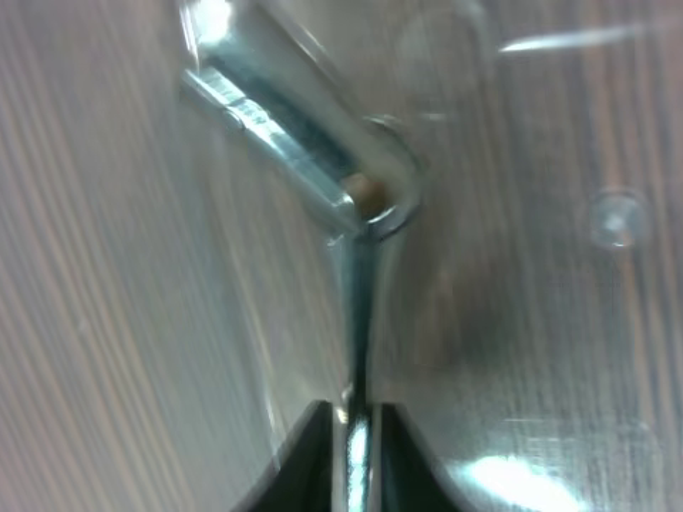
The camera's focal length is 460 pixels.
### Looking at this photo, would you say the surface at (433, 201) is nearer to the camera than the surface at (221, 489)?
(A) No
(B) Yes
(B) Yes

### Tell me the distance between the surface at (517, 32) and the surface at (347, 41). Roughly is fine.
3 cm

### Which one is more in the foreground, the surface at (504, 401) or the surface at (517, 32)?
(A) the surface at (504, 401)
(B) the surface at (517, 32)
(B) the surface at (517, 32)

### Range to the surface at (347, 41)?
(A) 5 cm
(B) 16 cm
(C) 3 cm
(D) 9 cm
(D) 9 cm

